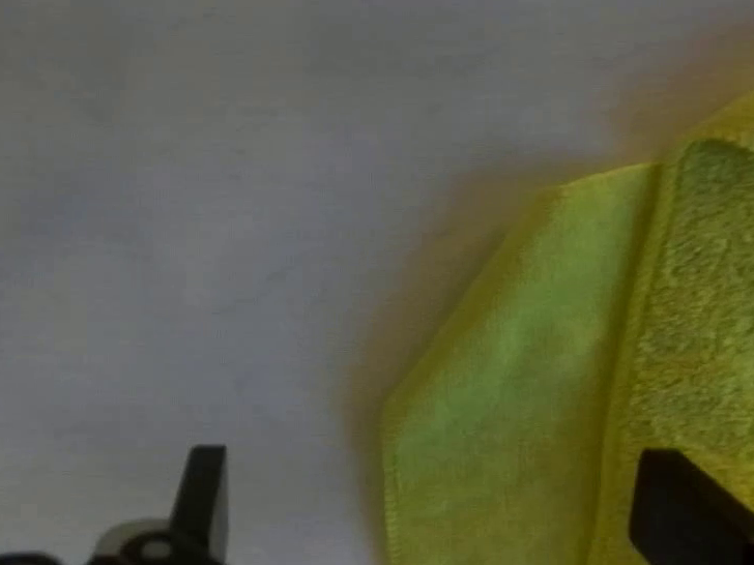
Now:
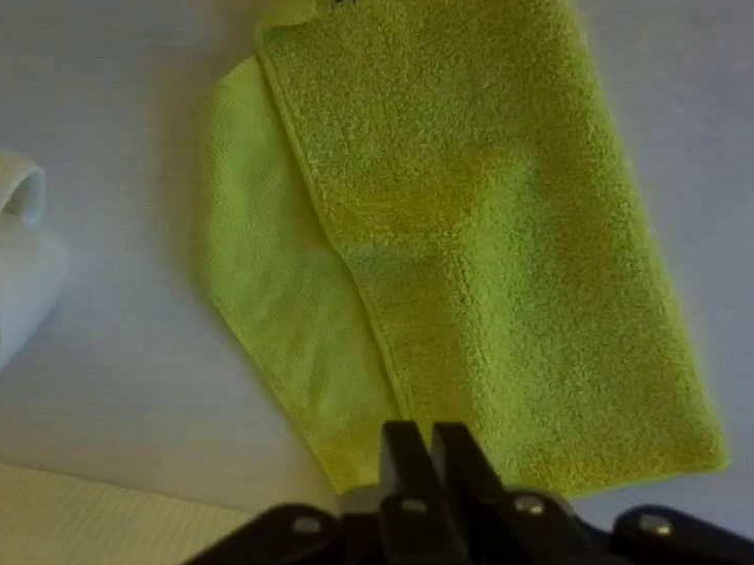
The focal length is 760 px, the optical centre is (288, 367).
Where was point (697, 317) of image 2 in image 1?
hidden
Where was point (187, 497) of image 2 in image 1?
out of view
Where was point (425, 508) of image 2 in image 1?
on the gripper
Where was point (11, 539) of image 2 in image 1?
out of view
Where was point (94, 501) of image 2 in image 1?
out of view
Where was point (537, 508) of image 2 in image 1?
on the gripper
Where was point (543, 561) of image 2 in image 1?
on the gripper
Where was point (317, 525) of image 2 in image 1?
on the gripper
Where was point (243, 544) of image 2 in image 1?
on the gripper
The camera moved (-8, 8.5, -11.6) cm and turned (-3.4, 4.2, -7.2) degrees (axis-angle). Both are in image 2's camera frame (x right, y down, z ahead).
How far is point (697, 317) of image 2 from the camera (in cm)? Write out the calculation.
In image 1: hidden, so can't triangulate
Depth by eye ≈ 39.1 cm
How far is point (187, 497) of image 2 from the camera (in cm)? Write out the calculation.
In image 1: out of view, so can't triangulate
Depth by eye ≈ 46.5 cm
